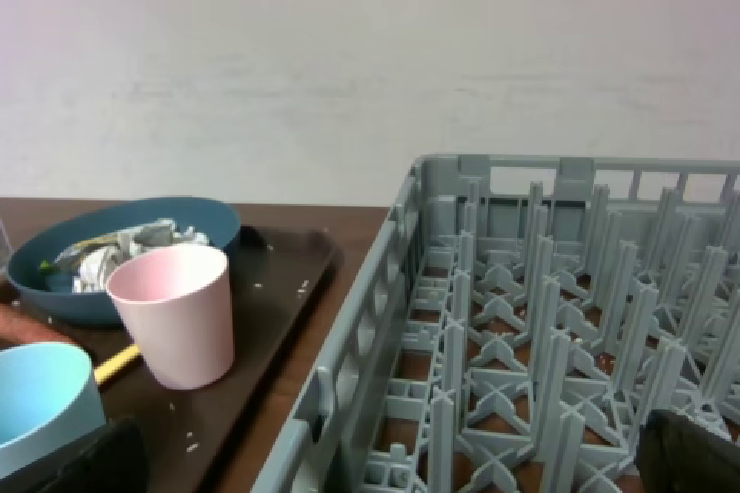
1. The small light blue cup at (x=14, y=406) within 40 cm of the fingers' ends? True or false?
true
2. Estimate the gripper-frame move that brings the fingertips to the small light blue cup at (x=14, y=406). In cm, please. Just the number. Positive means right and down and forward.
[-19.8, 10.3, 13.7]
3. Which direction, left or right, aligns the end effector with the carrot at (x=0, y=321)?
left
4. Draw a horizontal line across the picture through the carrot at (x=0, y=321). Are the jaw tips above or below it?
below
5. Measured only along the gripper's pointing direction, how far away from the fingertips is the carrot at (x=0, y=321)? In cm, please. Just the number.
26.9
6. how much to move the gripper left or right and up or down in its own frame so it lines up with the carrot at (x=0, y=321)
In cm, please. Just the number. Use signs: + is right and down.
[-30.8, 12.8]
